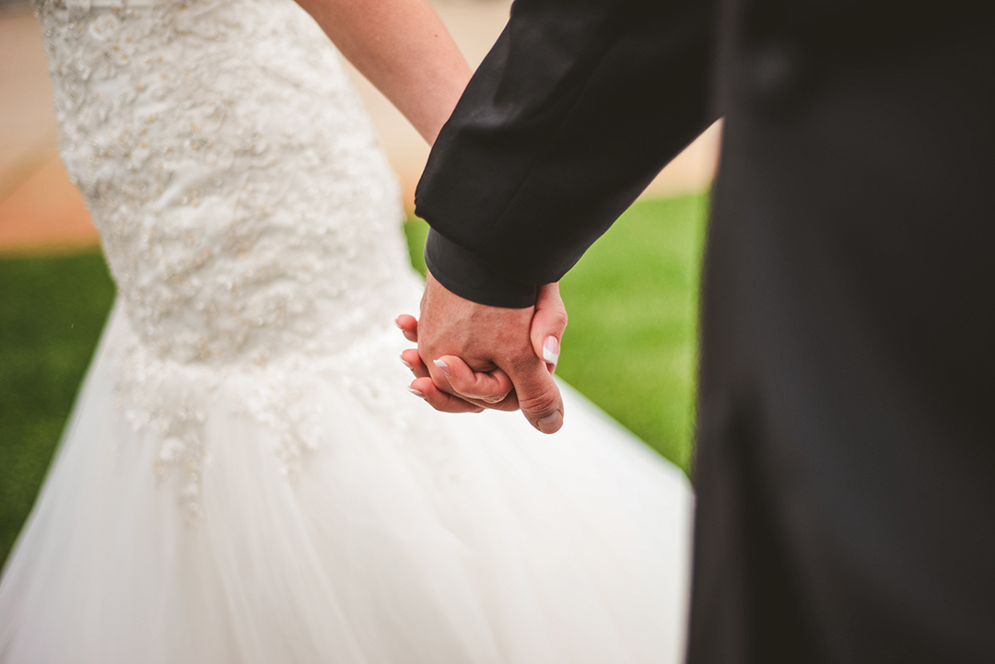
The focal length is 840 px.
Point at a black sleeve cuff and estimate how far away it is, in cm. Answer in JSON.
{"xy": [474, 275], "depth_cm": 57.7}
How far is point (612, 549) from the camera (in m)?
0.848
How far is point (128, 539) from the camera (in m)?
0.802
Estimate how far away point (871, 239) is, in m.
0.294
